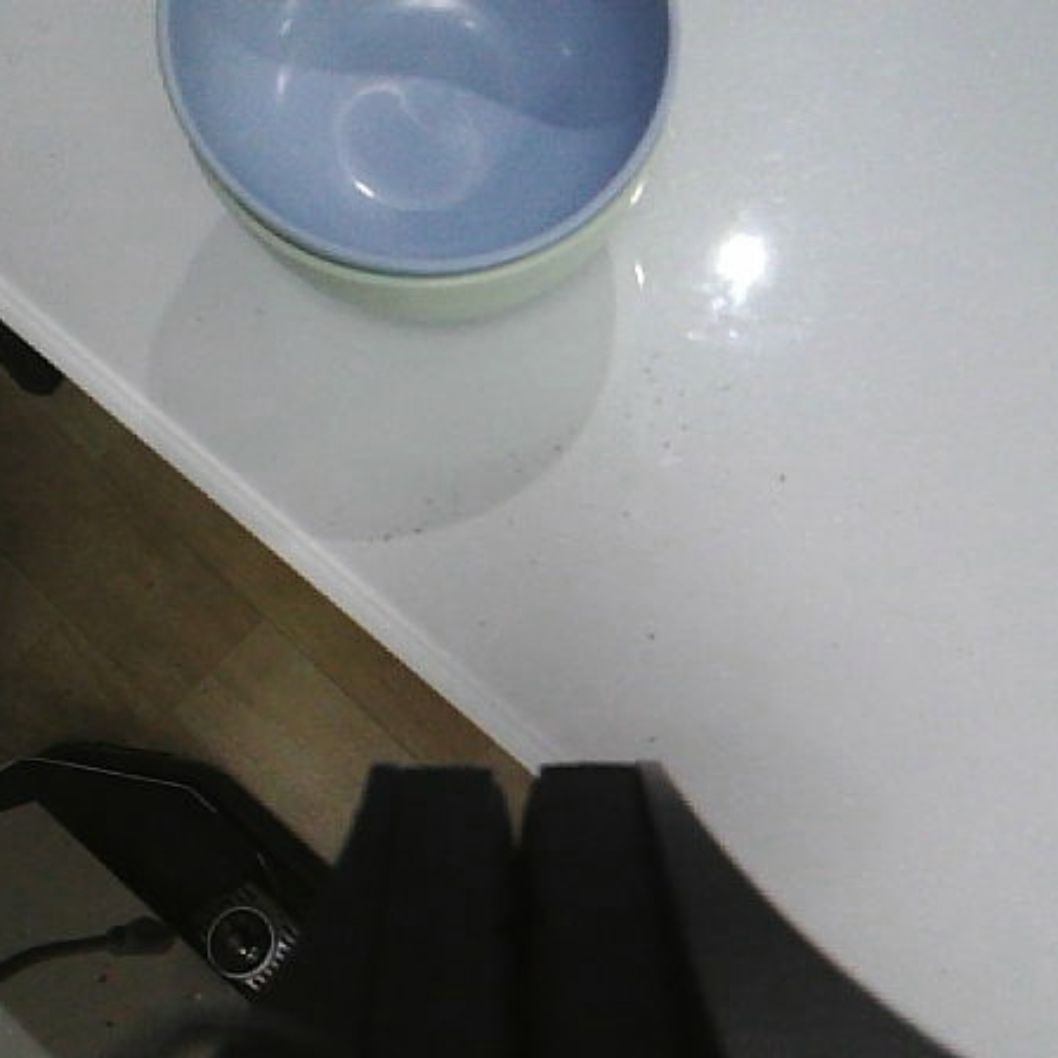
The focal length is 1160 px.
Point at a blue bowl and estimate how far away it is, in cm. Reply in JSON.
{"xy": [400, 135], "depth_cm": 37.5}
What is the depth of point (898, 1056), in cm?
7.3
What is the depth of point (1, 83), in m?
0.392
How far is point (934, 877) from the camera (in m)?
0.304
